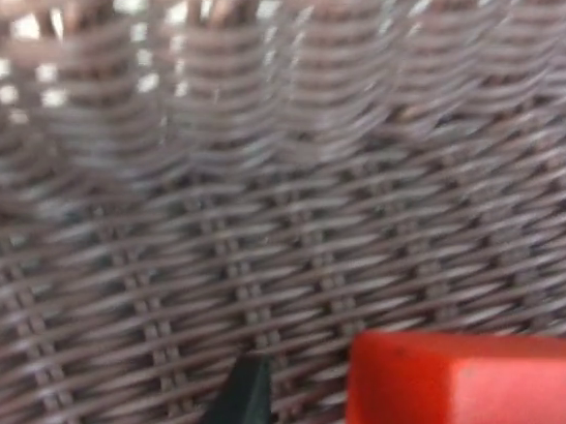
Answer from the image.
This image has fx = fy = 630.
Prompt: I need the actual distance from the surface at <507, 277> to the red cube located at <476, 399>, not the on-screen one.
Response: approx. 71 millimetres

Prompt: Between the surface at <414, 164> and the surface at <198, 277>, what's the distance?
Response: approx. 60 millimetres

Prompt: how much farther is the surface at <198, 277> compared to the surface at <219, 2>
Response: approx. 39 millimetres

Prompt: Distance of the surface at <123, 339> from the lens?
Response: approx. 137 millimetres

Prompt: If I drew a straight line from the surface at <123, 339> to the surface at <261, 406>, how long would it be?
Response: approx. 39 millimetres

